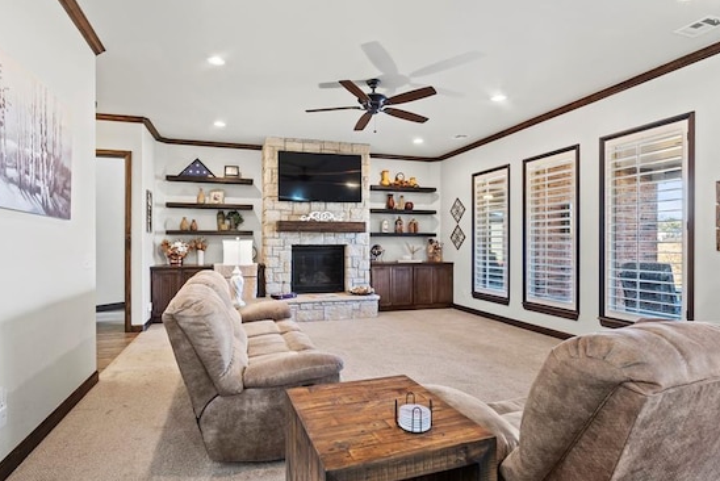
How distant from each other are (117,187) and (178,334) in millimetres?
6145

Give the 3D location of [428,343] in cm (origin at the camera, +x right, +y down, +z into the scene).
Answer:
(81, 123, 473)

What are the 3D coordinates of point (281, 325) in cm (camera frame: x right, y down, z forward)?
(-70, 75, 348)

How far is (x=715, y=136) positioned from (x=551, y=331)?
2.66 meters

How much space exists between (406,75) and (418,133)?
2.13 meters

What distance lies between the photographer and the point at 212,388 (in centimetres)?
206

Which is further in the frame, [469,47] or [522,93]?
[522,93]

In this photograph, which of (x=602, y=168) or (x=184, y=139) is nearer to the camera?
(x=602, y=168)

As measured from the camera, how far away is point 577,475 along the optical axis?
3.09 feet

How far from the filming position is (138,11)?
2759 mm

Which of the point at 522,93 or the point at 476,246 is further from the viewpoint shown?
the point at 476,246

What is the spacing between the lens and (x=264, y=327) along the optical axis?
3.36m

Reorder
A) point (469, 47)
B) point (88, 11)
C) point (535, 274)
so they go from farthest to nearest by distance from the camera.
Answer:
point (535, 274) → point (469, 47) → point (88, 11)

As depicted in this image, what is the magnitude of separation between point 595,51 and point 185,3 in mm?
3336

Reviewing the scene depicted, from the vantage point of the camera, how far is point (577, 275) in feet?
15.7

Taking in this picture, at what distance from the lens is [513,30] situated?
3.16 m

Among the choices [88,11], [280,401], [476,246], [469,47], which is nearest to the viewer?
[280,401]

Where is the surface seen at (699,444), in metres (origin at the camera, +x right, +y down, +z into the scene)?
(0.78, 0.47, 0.95)

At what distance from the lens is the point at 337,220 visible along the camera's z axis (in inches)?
260

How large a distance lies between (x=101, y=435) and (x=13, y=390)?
1.98ft

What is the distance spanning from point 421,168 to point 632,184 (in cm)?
399

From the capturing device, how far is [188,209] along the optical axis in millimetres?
6368

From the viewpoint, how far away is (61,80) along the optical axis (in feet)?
8.47
